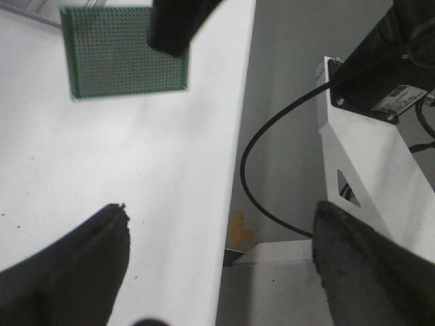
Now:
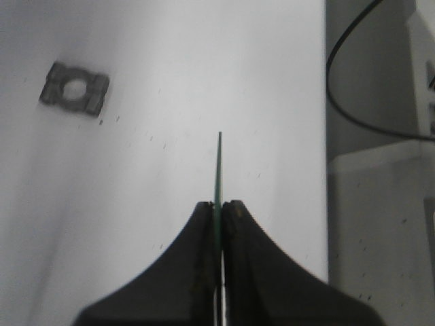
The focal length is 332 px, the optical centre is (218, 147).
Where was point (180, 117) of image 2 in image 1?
[52, 192]
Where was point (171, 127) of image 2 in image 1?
[37, 203]
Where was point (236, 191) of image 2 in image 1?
hidden
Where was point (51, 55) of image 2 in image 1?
out of view
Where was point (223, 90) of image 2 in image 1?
[117, 166]
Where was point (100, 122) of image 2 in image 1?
out of view
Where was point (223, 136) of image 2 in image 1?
hidden
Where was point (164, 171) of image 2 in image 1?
[8, 262]
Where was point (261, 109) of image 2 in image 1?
[157, 195]
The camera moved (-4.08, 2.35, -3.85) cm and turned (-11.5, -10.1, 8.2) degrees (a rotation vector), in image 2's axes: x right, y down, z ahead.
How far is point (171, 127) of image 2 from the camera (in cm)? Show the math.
Match in image 1: (37, 203)
Lens distortion: small
Corrected for the turn = (37, 203) rotated by (11.5, 10.1, -8.2) degrees = (114, 153)
Parallax in x = 114 - 171 = -57 px
Pixels from centre = 114 - 218 = -104 px
Depth = (focal length × move right - pixels from centre × move ahead) / parallax = (332 × (-4.08) - (-104) × (-3.85)) / (-57) = (-1354.56 - 400.4) / (-57) = -1754.96 / (-57) = 30.8 cm
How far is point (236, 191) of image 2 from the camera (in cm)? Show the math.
Match in image 1: hidden, so can't triangulate
Depth by eye ≈ 29.5 cm
